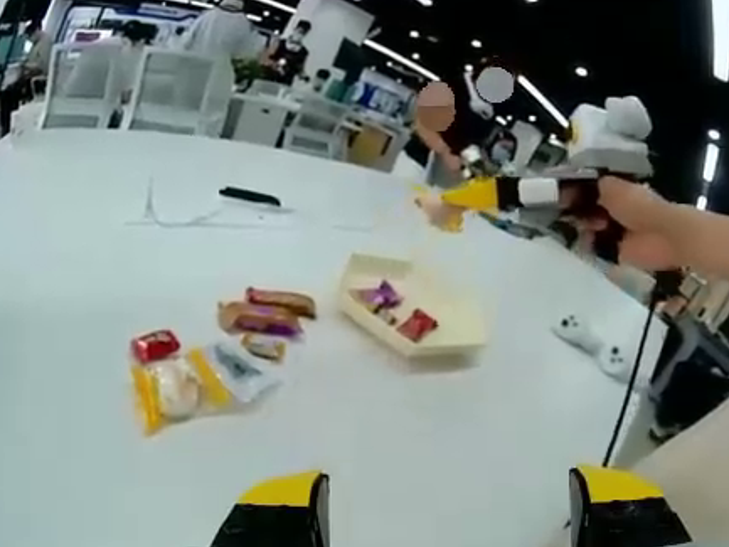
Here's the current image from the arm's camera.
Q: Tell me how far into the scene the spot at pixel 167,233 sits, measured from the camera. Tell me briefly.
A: The camera is 17.3 in from the spot at pixel 167,233.
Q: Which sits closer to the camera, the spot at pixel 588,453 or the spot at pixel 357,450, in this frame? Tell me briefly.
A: It looks like the spot at pixel 357,450 is nearer.
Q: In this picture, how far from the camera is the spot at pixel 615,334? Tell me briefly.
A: Somewhere near 30.6 in.
